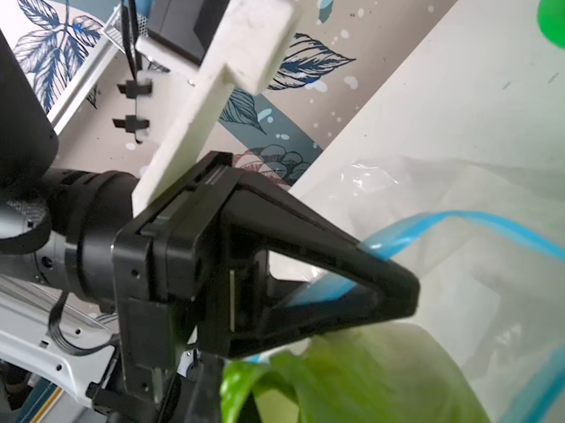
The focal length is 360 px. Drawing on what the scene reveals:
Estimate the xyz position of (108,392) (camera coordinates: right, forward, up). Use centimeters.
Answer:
(-17.8, 35.6, -17.2)

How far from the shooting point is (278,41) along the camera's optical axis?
4.45 inches

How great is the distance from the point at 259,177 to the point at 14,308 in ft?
1.110

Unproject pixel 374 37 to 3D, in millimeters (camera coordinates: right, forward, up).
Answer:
(150, 624, 278)

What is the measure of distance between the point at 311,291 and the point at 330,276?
0.035 feet

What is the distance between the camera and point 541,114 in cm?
36.3

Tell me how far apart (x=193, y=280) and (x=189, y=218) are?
20 millimetres

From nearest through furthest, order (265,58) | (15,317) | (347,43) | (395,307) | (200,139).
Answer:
(265,58)
(200,139)
(395,307)
(15,317)
(347,43)

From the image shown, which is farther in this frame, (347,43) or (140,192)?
(347,43)

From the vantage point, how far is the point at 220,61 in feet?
0.378

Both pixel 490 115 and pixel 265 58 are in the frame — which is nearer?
pixel 265 58

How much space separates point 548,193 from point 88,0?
1.955ft

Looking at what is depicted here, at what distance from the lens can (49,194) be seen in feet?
0.500

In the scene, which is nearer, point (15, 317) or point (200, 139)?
point (200, 139)

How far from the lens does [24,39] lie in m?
0.484

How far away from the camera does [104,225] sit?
0.151 metres

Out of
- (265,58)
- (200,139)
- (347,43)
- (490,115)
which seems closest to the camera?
(265,58)

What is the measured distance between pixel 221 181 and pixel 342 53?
0.543m

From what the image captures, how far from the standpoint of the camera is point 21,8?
46.7cm

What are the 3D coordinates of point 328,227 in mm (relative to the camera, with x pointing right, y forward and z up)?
(18, 158, -6)

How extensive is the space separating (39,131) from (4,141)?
1.6 cm

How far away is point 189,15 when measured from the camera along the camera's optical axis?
0.112 metres

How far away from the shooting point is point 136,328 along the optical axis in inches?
4.76
